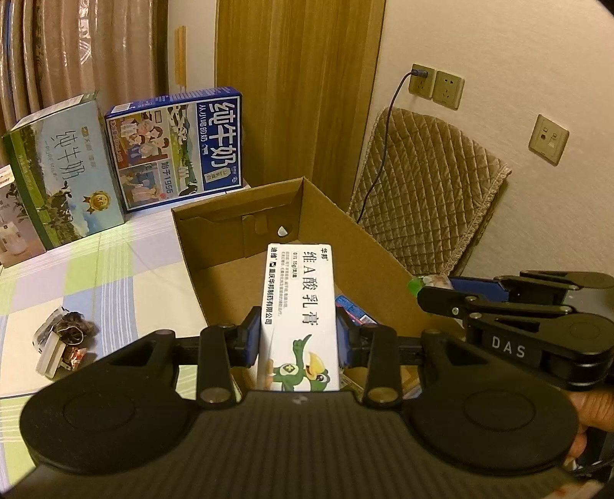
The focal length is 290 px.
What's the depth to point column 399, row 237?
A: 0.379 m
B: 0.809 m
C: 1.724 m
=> B: 0.809 m
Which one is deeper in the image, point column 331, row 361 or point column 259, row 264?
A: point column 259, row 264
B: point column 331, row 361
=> A: point column 259, row 264
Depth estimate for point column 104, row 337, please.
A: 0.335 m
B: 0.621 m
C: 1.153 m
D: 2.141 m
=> A: 0.335 m
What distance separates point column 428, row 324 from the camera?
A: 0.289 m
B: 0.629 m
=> A: 0.289 m
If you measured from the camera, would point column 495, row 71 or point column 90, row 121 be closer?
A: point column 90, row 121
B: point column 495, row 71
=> A: point column 90, row 121
